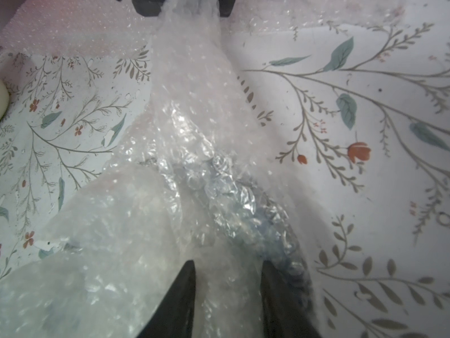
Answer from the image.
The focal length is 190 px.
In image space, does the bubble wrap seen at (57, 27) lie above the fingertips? Yes.
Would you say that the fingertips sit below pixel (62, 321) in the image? No.
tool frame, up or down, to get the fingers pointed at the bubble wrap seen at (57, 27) Move up.
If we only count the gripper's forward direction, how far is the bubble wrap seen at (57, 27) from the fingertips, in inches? Looks like 10.1 inches.
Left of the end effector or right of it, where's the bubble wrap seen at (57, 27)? I'm going with left.
